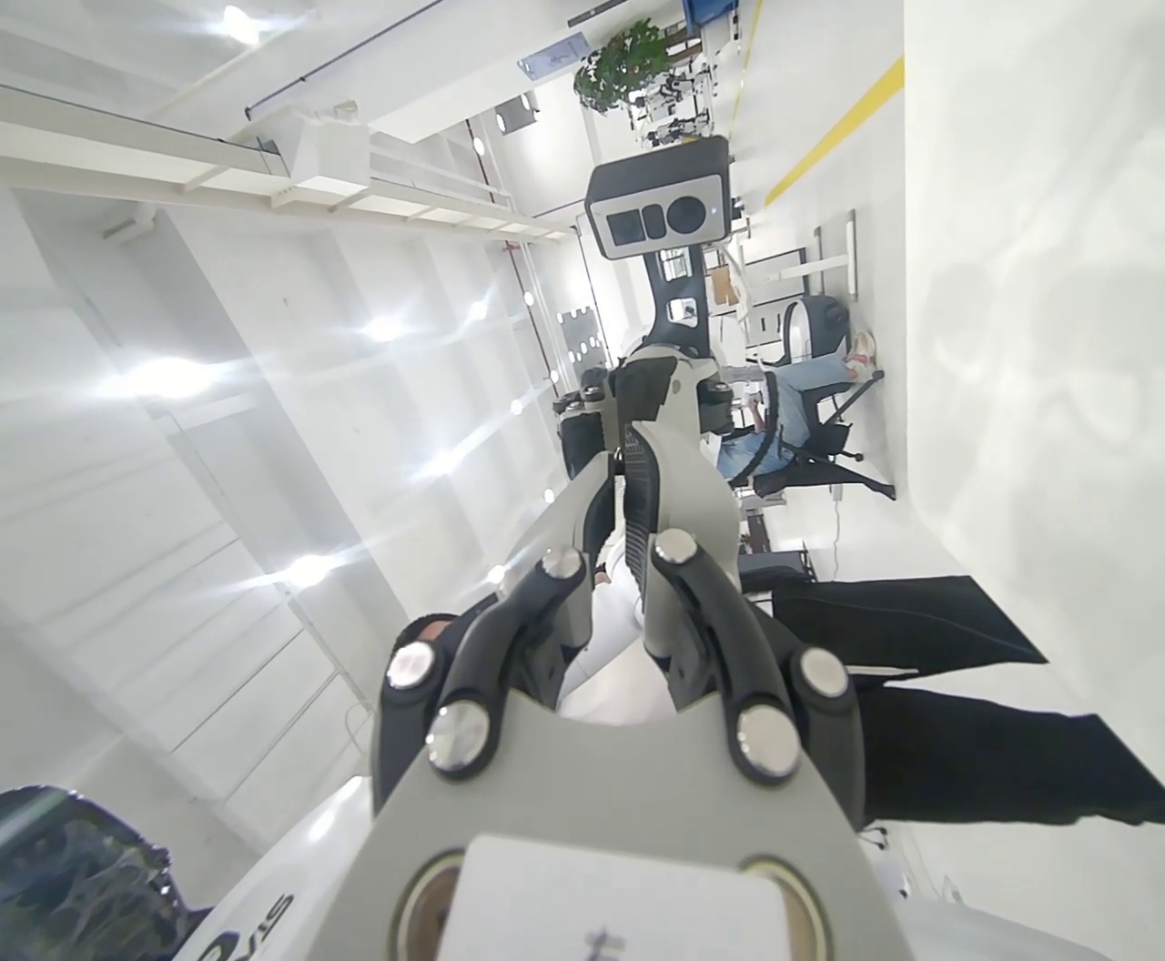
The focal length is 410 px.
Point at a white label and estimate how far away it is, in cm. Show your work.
Pixel: (528, 899)
Edges: (455, 898), (781, 898)
Span in pixels = 781 - 455 = 326 px
Actual span ~ 3.6 cm
Distance from the camera = focal length * actual span / span in pixels = 410 * 3.6 / 326 = 4.5 cm
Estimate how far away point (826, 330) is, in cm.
253.0
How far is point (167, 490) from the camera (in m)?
3.53
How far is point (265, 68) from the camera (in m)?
4.03
